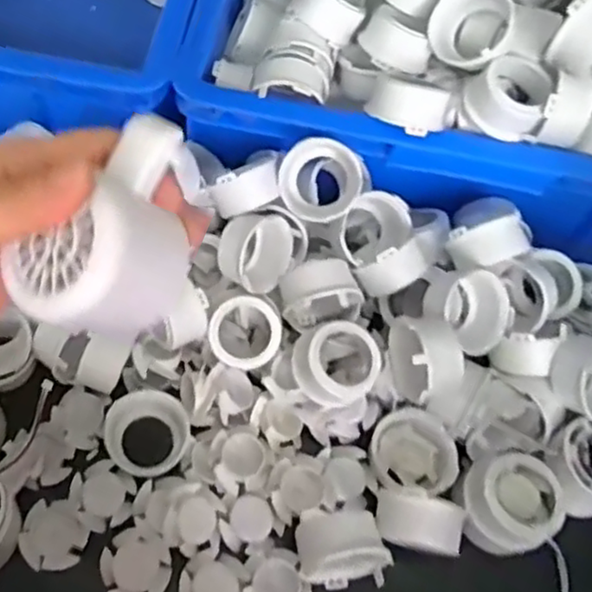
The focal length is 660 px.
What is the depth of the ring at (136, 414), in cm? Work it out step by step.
Edge pixels: (102, 434), (190, 434)
Physical span ≈ 5.8 cm
Apparent span = 190 - 102 = 88 px
Depth = focal length · physical span / apparent span = 660 · 5.8 / 88 = 43.5 cm
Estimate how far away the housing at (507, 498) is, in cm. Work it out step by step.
Edge pixels: (510, 451), (510, 555)
Physical span ≈ 6.4 cm
Apparent span = 555 - 451 = 104 px
Depth = focal length · physical span / apparent span = 660 · 6.4 / 104 = 40.6 cm
